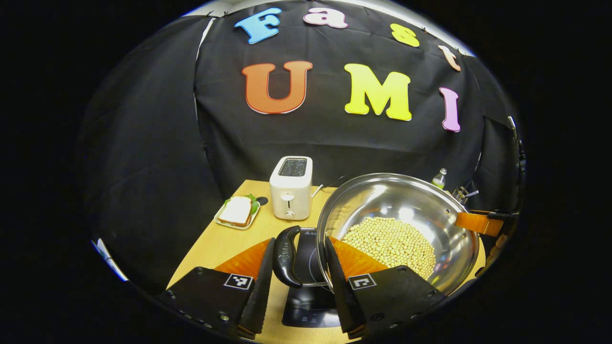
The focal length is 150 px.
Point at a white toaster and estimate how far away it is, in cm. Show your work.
Location: (290, 187)
Edge pixels: (270, 189), (311, 187)
Size in the image = √((311 − 270)² + (189 − 187)²) = 41 px
True size ≈ 11.3 cm
Distance = focal length × true size / size in the image = 150 × 11.3 / 41 = 41.3 cm
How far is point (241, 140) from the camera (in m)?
0.66
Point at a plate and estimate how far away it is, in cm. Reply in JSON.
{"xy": [240, 226], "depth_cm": 41.0}
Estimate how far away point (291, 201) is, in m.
0.43
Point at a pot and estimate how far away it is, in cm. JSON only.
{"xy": [406, 200], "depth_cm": 21.2}
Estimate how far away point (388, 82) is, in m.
0.50
